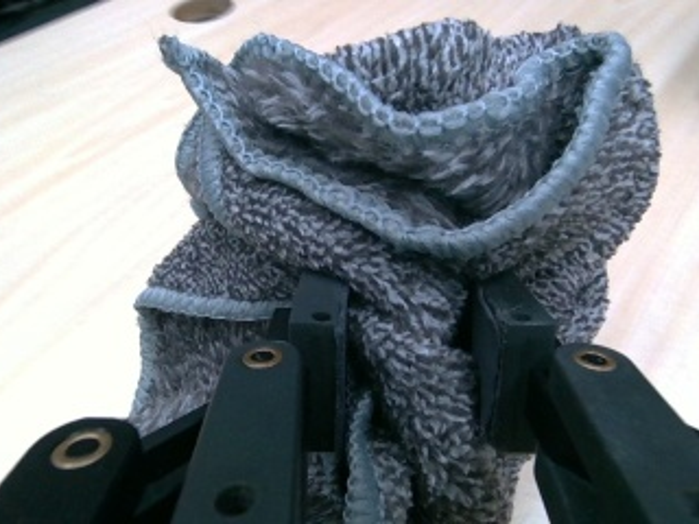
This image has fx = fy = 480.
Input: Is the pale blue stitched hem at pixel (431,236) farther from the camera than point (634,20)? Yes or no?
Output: no
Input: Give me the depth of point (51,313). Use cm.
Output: Roughly 20.7 cm.
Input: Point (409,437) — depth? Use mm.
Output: 78 mm.
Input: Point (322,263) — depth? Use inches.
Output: 3.4 in, roughly.
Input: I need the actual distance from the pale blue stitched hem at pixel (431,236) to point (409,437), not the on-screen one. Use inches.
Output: 1.3 in or so.
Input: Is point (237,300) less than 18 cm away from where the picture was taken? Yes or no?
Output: yes
